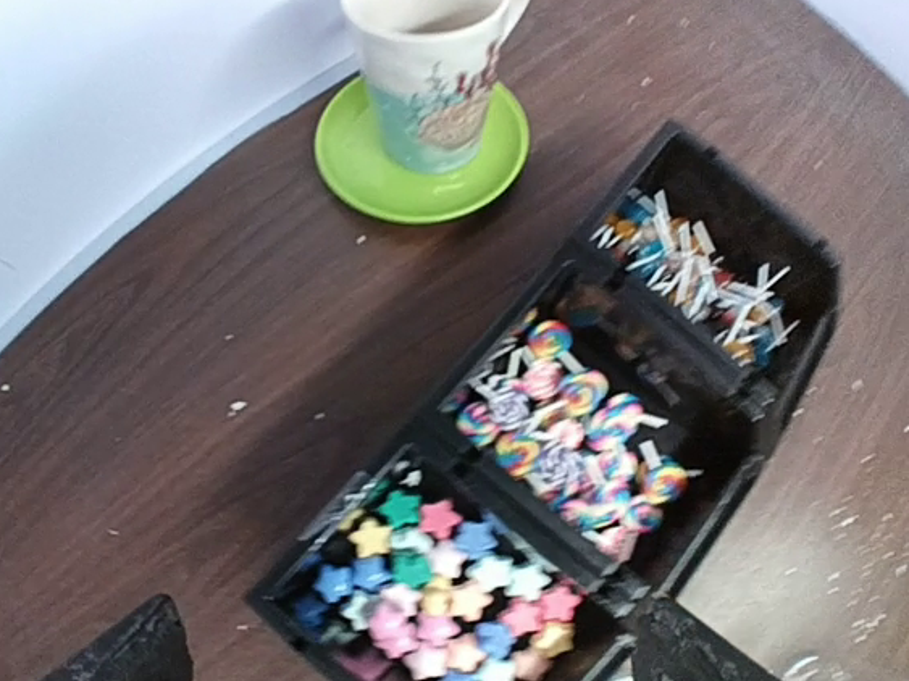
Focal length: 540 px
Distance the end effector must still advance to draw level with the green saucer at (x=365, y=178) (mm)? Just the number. 324
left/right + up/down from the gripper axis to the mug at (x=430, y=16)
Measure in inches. right by 0.4, up by 6.1
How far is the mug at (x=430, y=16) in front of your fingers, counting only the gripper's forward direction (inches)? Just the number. 10.9
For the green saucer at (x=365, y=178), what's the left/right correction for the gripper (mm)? left by 33
